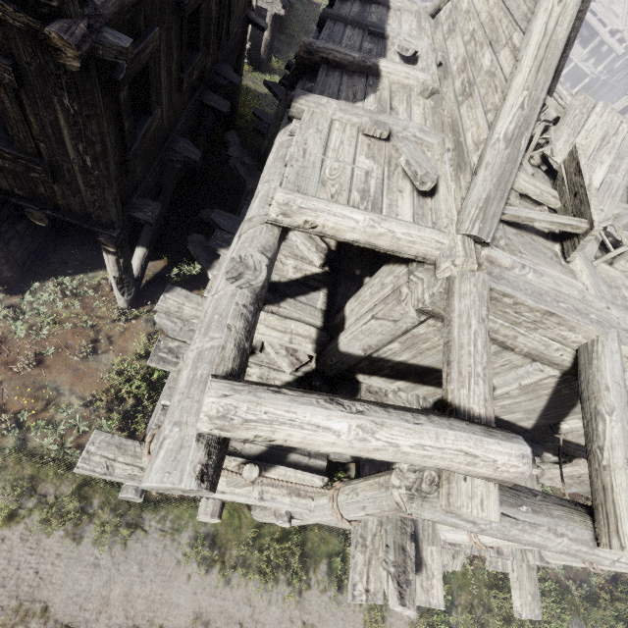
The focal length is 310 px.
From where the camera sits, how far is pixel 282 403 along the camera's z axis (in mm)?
2246

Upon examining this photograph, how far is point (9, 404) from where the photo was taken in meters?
5.81

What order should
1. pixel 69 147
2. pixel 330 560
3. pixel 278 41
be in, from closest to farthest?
pixel 69 147, pixel 330 560, pixel 278 41

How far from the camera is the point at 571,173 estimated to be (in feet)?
16.4

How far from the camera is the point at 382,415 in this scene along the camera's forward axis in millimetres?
2340

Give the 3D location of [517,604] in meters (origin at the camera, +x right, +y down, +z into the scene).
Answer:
(3.34, 4.78, 5.16)

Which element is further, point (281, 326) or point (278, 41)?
point (278, 41)

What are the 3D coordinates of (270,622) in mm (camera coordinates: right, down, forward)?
(-796, 5628, 5727)

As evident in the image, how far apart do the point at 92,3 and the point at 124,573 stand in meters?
7.69

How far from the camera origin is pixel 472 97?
15.0 feet

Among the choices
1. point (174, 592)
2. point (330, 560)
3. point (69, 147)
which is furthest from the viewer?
point (330, 560)

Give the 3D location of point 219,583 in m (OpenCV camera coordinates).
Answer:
(-1.70, 4.84, 5.64)

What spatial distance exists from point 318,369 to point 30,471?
5271mm

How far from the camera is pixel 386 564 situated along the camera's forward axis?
4285mm

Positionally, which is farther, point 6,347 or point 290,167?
point 6,347

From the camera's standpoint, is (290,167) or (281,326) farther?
(281,326)

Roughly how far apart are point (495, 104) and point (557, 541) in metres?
5.09

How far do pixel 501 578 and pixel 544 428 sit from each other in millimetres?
4679

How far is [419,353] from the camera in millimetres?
4914

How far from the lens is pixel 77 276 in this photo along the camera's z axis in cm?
721

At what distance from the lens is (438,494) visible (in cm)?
295

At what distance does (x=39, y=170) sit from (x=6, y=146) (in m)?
0.37

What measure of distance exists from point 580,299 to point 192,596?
769 cm
